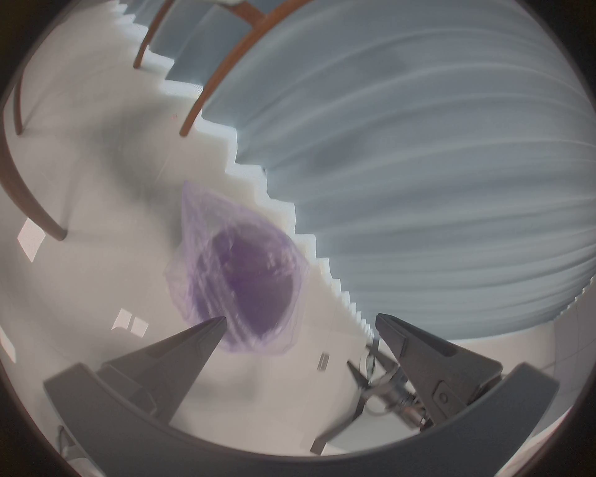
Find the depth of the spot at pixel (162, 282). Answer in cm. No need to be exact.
about 32 cm
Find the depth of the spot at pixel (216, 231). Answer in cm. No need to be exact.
about 22 cm
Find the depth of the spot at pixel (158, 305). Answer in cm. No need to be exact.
about 30 cm
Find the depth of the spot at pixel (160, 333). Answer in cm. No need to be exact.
about 28 cm
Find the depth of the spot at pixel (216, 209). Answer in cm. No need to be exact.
about 22 cm
